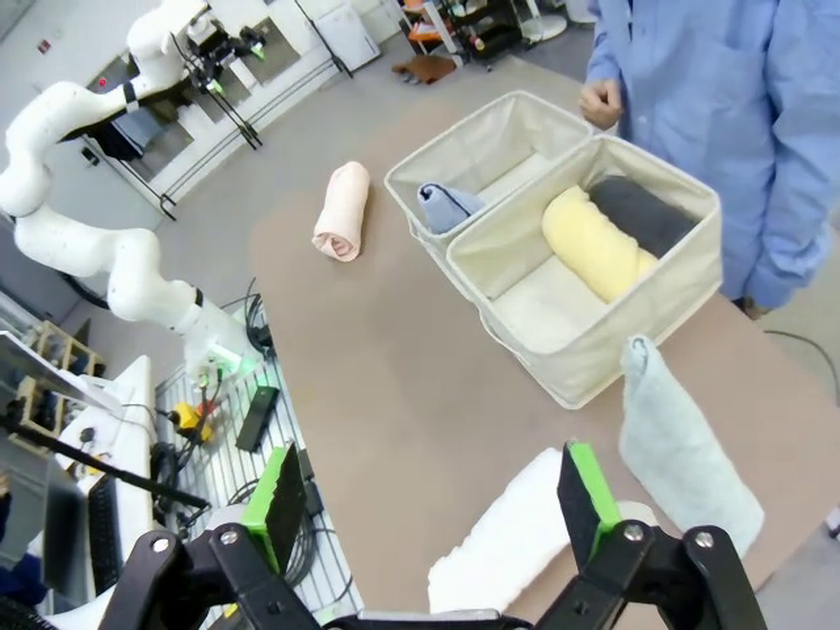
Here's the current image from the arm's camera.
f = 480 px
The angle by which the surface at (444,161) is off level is 85 deg.
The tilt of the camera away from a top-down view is 43 deg.
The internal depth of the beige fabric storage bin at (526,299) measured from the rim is 135 millimeters.
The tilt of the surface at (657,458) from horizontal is 77 deg.
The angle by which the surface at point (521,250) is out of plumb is 1 deg.
